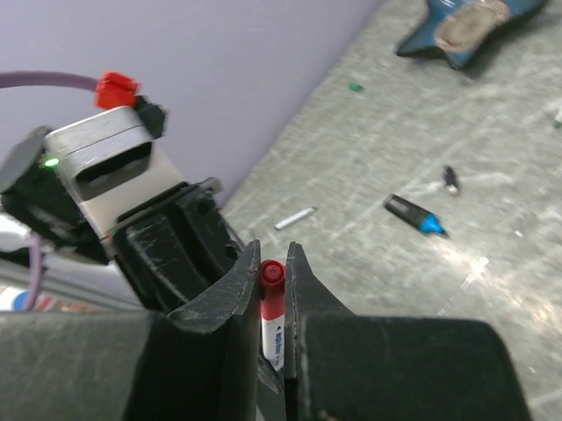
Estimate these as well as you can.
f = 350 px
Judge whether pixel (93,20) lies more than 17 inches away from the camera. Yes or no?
yes
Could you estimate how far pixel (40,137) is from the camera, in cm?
22.0 centimetres
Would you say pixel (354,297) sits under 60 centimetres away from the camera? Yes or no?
yes
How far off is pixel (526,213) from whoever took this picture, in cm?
37.6 centimetres
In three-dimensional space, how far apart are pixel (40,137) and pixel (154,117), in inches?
3.9 inches
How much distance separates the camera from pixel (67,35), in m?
0.545 metres
